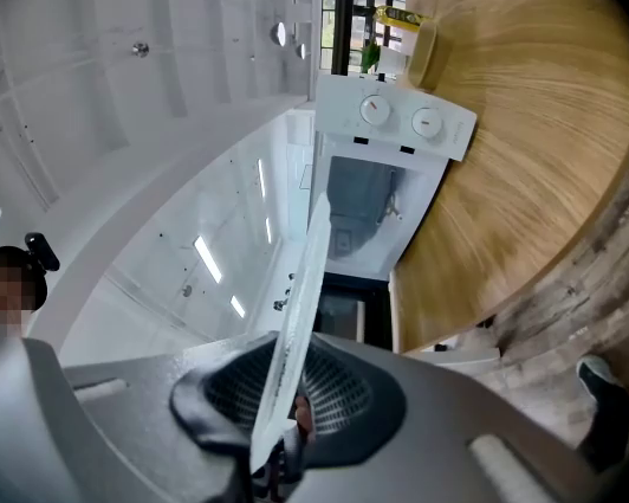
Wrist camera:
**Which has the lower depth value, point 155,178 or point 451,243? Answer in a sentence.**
Weighing point 155,178 against point 451,243 for camera distance, the nearer is point 451,243.

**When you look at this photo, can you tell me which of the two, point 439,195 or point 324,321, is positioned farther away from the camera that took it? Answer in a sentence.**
Between point 439,195 and point 324,321, the object deeper in the scene is point 324,321.

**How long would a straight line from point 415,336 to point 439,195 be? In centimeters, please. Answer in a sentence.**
The real-world distance between point 415,336 and point 439,195 is approximately 27.0cm.

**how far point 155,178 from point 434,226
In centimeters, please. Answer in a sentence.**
The Euclidean distance from point 155,178 to point 434,226 measures 155.6cm.

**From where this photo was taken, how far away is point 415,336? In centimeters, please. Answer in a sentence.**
The z-distance from the camera to point 415,336 is 31.0cm.

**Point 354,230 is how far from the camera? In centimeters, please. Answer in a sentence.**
The range from the camera to point 354,230 is 60.4cm.

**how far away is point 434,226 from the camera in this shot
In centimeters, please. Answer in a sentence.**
The distance from the camera to point 434,226 comes out to 31.1cm.

